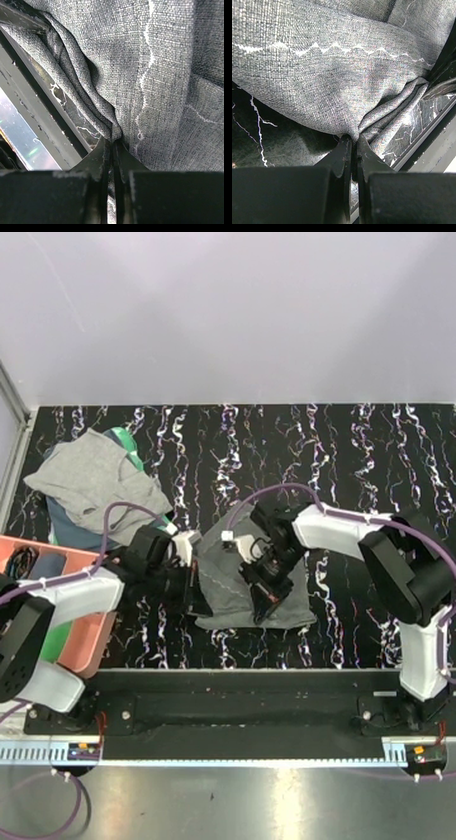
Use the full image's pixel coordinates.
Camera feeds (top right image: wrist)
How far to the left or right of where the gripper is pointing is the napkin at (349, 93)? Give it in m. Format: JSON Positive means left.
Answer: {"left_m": 0.005}
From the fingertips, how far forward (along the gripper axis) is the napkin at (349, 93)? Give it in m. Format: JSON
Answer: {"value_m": 0.012}
